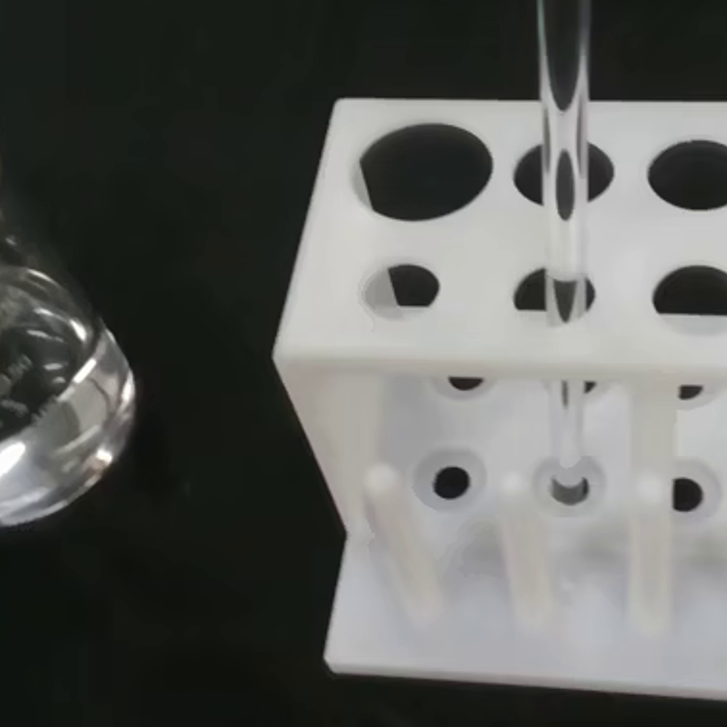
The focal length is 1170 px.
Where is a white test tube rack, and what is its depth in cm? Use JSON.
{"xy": [324, 322], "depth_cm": 23.0}
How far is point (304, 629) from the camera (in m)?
0.285
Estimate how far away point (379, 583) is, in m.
0.286
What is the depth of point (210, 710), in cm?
27.5
